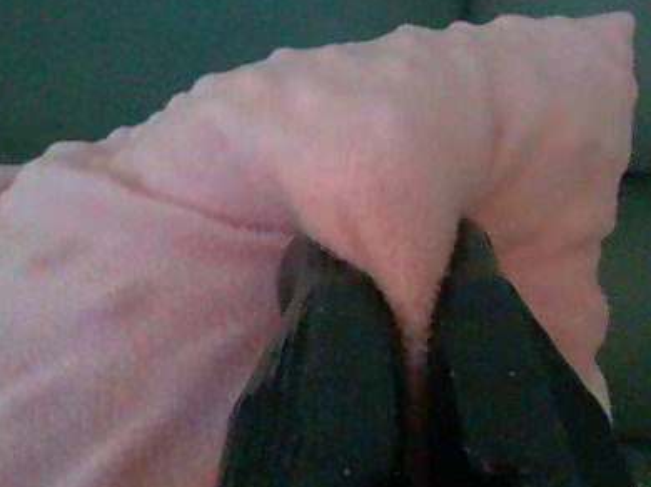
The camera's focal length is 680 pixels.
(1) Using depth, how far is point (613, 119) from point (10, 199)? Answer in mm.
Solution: 124 mm.
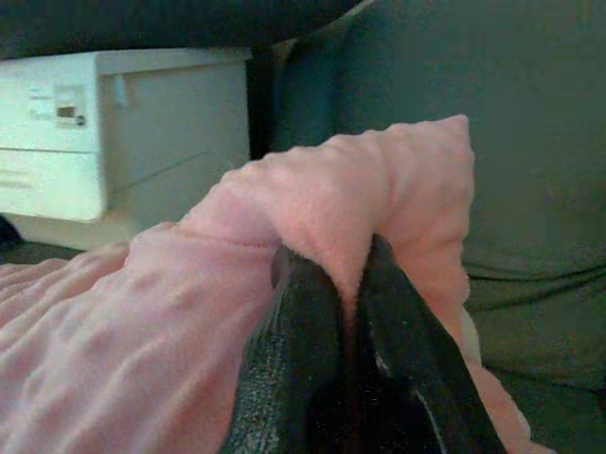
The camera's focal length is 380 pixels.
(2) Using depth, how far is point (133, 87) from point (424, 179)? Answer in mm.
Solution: 421 mm.
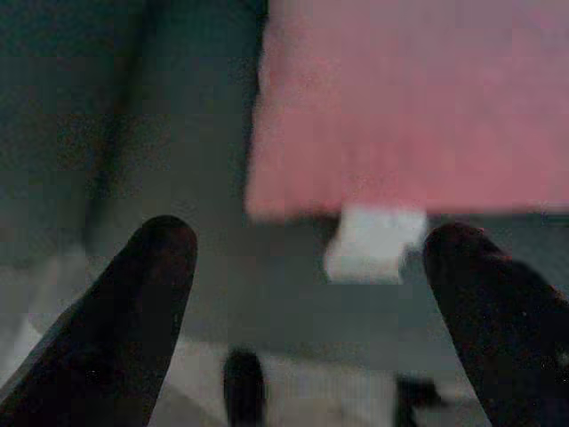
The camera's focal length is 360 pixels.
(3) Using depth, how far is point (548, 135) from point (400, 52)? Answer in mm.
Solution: 92 mm.
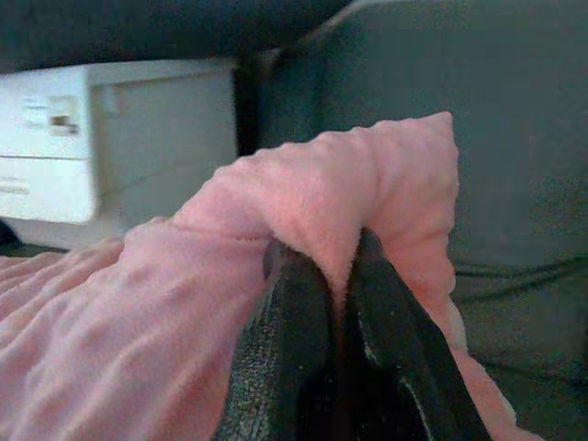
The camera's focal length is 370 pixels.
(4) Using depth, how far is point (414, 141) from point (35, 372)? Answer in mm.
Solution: 136 mm.
